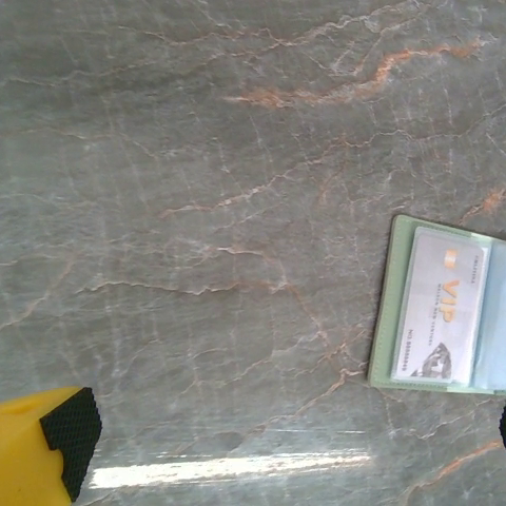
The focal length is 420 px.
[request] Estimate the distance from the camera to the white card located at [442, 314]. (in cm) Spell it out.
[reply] twenty-six centimetres
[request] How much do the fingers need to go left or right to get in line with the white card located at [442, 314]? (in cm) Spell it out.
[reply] right: nine centimetres
